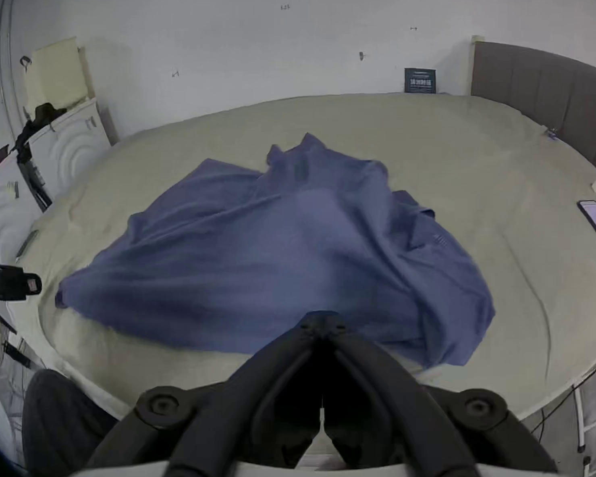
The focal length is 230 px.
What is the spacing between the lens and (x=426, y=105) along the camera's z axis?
2.071 feet

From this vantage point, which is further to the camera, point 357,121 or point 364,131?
point 357,121

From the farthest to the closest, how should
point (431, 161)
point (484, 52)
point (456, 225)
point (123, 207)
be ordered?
point (484, 52), point (123, 207), point (431, 161), point (456, 225)

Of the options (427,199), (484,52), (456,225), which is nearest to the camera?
(456,225)

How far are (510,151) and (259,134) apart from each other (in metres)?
0.66

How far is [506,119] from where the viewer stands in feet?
1.49

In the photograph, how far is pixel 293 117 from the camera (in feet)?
2.19

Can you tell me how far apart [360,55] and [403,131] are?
690mm

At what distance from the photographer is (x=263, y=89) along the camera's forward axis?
3.209ft

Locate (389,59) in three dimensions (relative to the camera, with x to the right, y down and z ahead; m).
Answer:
(0.422, -0.854, 0.809)

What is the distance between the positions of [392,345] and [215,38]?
1.32m

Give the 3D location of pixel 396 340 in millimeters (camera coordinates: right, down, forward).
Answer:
(82, 91, 174)

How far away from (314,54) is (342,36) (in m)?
0.16

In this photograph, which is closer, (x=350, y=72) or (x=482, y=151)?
(x=482, y=151)

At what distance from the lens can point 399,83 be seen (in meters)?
0.89

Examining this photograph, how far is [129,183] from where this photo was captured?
1.726 feet

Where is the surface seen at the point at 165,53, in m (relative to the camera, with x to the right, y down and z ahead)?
(-0.757, -0.945, 0.821)

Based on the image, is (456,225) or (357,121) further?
(357,121)

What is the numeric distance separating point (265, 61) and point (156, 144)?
0.64 m

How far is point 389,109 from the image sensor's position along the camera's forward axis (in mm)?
628

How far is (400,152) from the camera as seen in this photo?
405 millimetres

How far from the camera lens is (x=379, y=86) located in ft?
3.01

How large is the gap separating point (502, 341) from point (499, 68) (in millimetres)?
1065
